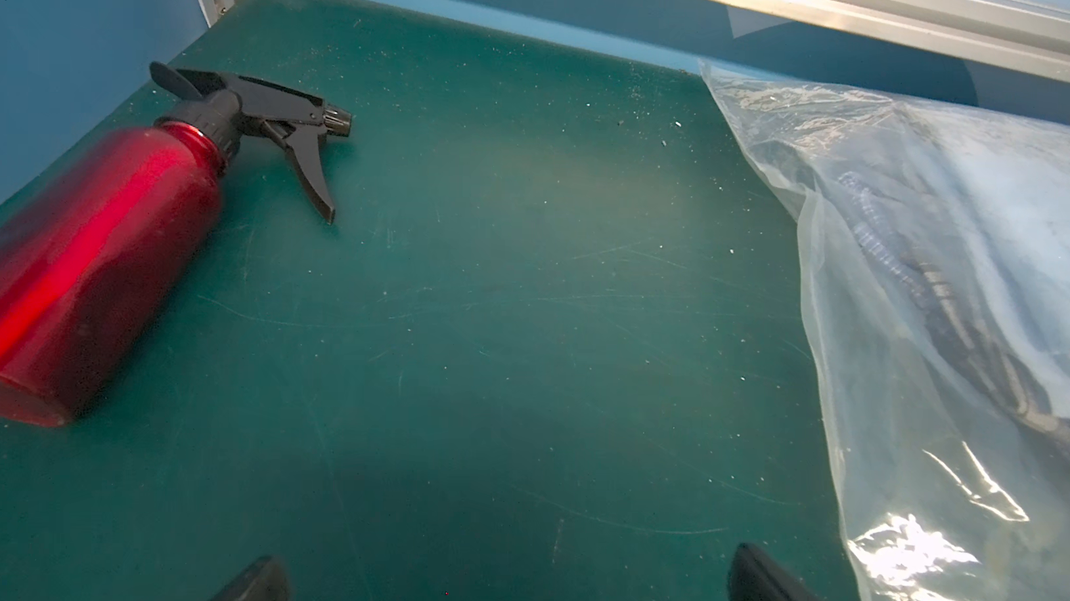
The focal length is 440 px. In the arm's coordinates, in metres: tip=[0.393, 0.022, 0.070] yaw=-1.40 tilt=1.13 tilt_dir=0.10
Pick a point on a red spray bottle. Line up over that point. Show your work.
Red spray bottle: at (85, 264)
Spot straight below the gripper: (478, 569)
Offset right in the image ≈ -0.141 m
Offset up in the image ≈ 0.078 m
Image right, in the arm's axes = (cos(yaw), sin(yaw)) = (cos(-1.40), sin(-1.40)) = (0.170, -0.985)
Image up, in the arm's axes = (-sin(yaw), cos(yaw)) = (0.985, 0.170)
Move = offset right · image right + offset up · image up = -0.141 · (0.170, -0.985) + 0.078 · (0.985, 0.170) = (0.053, 0.152) m
Goal = tip + move = (0.393, 0.022) + (0.053, 0.152) = (0.446, 0.174) m
Distance to move = √(0.053² + 0.152²) = 0.161 m
Already lined up (within 0.02 m)? 0.161 ≥ 0.02, so no
